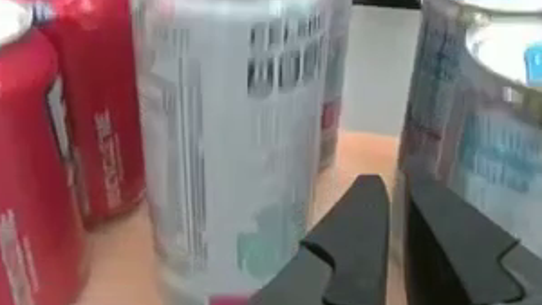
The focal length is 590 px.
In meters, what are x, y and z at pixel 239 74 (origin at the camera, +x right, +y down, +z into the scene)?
(-0.008, -0.021, 0.154)

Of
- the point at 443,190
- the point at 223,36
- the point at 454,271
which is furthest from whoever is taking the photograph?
the point at 223,36

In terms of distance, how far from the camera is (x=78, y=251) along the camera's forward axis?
0.836 ft

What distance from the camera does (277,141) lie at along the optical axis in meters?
0.17

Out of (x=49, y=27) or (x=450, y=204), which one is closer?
(x=450, y=204)

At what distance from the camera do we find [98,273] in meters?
0.27

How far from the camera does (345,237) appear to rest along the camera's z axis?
0.250 ft

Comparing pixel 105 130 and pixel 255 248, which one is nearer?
pixel 255 248

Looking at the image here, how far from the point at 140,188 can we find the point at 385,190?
0.741 ft

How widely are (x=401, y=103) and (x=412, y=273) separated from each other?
406 millimetres

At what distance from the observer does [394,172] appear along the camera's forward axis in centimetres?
34.1

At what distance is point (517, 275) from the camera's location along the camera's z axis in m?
0.07

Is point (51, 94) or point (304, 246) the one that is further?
point (51, 94)

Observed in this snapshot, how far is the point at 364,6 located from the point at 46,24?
47.2 cm

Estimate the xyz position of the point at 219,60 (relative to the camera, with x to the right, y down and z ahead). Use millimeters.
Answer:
(-13, -24, 152)

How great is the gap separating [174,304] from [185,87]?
9.3 cm

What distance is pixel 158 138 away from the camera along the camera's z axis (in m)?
0.18

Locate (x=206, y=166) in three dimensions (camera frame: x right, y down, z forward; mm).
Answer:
(-18, 4, 173)

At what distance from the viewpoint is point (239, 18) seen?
0.15m

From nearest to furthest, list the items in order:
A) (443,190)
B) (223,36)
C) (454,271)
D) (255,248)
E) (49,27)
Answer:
(454,271)
(443,190)
(223,36)
(255,248)
(49,27)

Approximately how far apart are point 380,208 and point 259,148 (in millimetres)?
85

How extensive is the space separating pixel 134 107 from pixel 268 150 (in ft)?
0.41

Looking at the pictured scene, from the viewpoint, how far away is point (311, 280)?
6.6 cm
